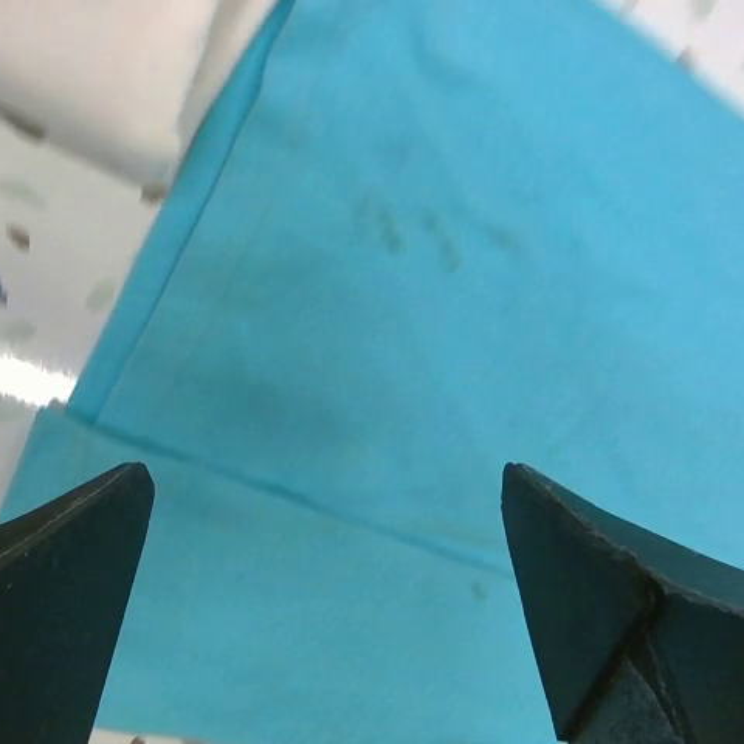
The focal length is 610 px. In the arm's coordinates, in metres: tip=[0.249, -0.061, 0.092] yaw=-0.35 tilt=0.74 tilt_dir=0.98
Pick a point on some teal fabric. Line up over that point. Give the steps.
Teal fabric: at (487, 241)
Spot straight below the gripper: (285, 416)
Error right in the image ~ 0.077 m
Error up in the image ~ 0.065 m
Image right, in the arm's axes = (cos(yaw), sin(yaw)) = (cos(-0.35), sin(-0.35)) = (0.939, -0.343)
Image up, in the arm's axes = (-sin(yaw), cos(yaw)) = (0.343, 0.939)
Move = error right * image right + error up * image up = 0.077 * (0.939, -0.343) + 0.065 * (0.343, 0.939) = (0.095, 0.035) m
Target = tip + move = (0.249, -0.061) + (0.095, 0.035) = (0.344, -0.026) m
Distance to move = sqrt(0.095**2 + 0.035**2) = 0.101 m
Lined up already (within 0.02 m)? 0.101 >= 0.02, so no
